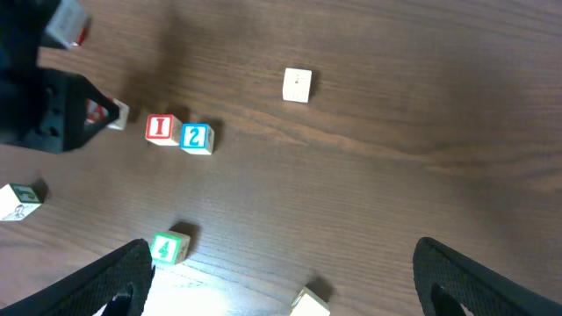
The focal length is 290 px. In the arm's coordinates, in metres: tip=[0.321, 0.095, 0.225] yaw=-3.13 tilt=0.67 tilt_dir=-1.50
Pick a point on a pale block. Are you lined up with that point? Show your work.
Pale block: pixel (20, 202)
Where the gripper would land if lowered vertically: (289, 236)
Gap right in the picture ≈ -0.300 m
Gap up in the picture ≈ 0.034 m
Picture right, in the arm's axes = (cos(yaw), sin(yaw)) = (cos(-3.13), sin(-3.13)) = (-1.000, -0.012)
Picture up, in the arm's axes = (-sin(yaw), cos(yaw)) = (0.012, -1.000)
Move = gap right × picture right + gap up × picture up = -0.300 × (-1.000, -0.012) + 0.034 × (0.012, -1.000) = (0.300, -0.030) m
New position = tip + move = (0.321, 0.095) + (0.300, -0.030) = (0.621, 0.065) m
Length of the move = √(0.300² + (-0.030)²) = 0.301 m
Lined up (within 0.02 m)? 0.301 ≥ 0.02, so no
